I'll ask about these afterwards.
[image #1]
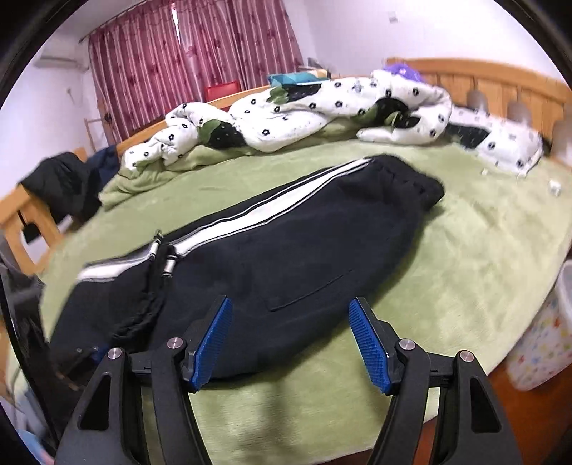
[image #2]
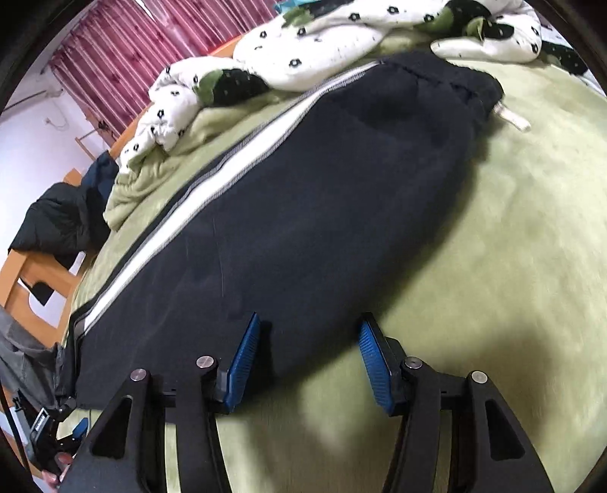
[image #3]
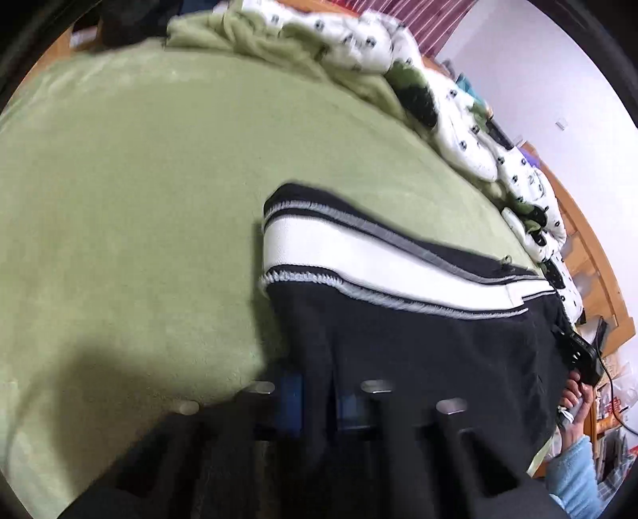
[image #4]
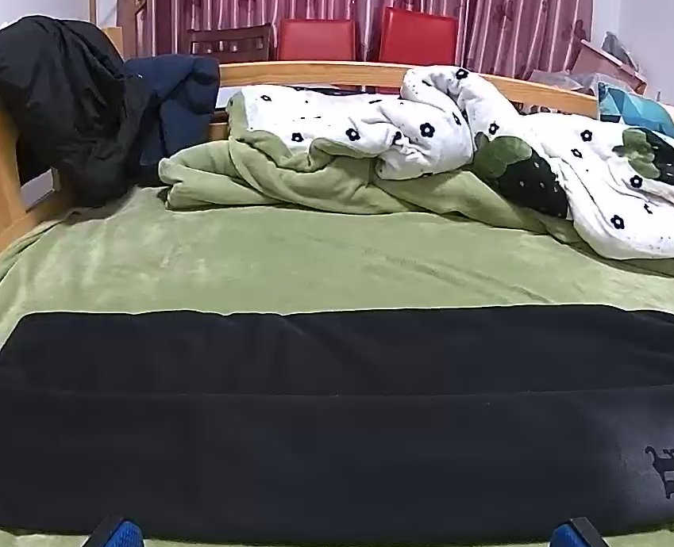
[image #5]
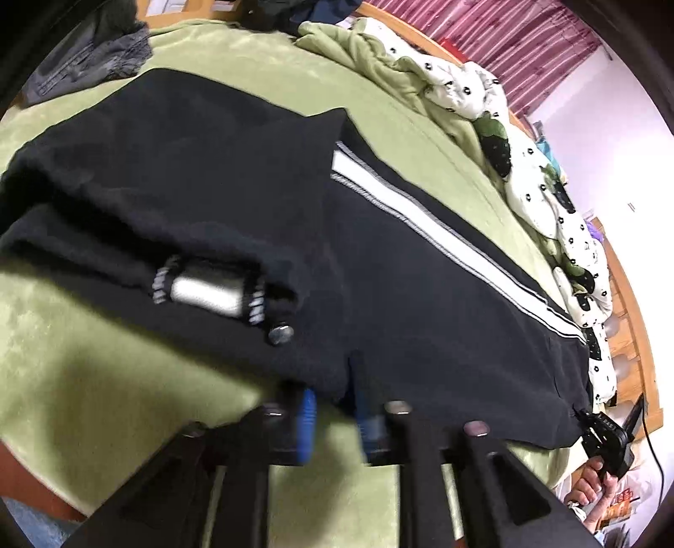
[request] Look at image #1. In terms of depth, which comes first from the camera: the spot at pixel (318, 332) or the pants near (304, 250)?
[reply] the spot at pixel (318, 332)
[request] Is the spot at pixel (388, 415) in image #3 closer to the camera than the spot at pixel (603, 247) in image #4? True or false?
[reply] true
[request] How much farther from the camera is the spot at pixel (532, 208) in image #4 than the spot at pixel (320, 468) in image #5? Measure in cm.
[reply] 73.4 centimetres
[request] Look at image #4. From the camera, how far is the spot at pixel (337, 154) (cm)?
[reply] about 85.5 centimetres
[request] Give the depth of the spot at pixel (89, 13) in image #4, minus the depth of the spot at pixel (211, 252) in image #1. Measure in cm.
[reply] 146.5 centimetres
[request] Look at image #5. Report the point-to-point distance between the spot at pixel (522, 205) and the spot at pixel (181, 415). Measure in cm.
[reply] about 87.7 centimetres
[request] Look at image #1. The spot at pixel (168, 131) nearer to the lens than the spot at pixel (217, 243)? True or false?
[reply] false
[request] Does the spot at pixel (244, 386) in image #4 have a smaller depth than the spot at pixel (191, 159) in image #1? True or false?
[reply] true
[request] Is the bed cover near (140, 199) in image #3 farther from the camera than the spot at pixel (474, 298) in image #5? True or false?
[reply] false
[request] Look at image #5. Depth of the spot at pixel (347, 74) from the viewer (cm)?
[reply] about 47.8 centimetres
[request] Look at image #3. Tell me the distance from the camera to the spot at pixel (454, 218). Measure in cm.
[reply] about 33.0 centimetres
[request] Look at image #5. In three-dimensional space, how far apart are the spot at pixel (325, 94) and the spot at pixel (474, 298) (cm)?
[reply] about 36.5 centimetres
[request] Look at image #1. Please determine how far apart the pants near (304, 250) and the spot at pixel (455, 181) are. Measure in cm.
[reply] about 35.2 centimetres
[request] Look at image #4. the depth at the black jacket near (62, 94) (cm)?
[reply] about 73.8 centimetres
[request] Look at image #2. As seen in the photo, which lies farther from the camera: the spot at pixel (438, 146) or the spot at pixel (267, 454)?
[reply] the spot at pixel (438, 146)
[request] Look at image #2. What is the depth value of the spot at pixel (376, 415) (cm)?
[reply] about 8.2 centimetres
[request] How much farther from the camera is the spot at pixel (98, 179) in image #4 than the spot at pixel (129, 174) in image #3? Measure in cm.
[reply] 72.2 centimetres
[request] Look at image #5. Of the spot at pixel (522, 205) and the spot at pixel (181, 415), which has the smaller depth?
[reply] the spot at pixel (181, 415)
